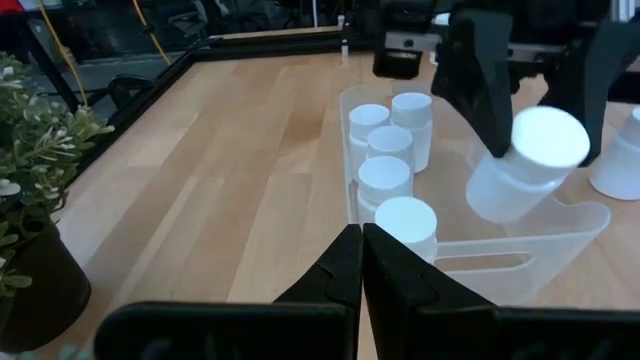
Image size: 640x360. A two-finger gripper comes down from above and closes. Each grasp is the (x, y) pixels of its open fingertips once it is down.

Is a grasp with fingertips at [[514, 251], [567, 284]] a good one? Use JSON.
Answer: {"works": false, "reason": "blocked"}

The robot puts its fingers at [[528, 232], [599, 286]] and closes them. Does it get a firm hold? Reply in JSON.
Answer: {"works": true}

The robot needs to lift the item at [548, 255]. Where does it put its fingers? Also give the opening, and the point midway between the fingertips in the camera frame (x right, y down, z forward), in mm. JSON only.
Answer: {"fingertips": [[556, 235], [598, 263]], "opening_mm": 31, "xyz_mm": [193, 50, 243]}

